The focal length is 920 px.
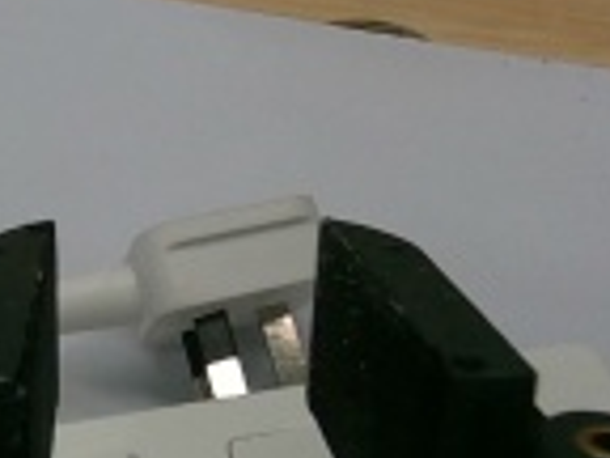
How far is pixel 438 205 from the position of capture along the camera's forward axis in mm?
225

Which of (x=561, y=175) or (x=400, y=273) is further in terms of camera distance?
(x=561, y=175)

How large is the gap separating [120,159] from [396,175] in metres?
0.068

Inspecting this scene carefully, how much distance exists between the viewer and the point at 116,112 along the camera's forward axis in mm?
248

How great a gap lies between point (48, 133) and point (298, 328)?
0.327 feet

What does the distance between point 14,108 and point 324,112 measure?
0.085 meters

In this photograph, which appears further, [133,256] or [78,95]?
[78,95]

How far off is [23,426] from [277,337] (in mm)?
107

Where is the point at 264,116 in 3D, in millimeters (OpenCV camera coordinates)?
(-11, -30, 248)

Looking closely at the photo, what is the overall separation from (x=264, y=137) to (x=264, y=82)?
2.4cm

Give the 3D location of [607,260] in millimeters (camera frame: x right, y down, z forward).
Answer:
(63, 7, 215)

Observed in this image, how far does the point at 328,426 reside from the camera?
0.334ft

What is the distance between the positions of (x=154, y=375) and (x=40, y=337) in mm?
108

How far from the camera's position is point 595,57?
306 millimetres

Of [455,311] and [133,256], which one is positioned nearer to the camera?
[455,311]

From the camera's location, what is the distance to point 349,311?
0.312 feet

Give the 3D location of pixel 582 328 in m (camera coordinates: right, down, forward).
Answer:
(0.054, 0.020, 0.200)

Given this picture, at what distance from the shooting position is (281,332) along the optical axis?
0.581 ft

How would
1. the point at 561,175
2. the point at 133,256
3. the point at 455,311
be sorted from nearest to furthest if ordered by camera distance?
1. the point at 455,311
2. the point at 133,256
3. the point at 561,175

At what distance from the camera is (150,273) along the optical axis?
0.164 meters

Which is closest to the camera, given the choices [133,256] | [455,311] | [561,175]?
[455,311]

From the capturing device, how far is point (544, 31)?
316 millimetres

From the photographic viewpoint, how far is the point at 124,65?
0.264m
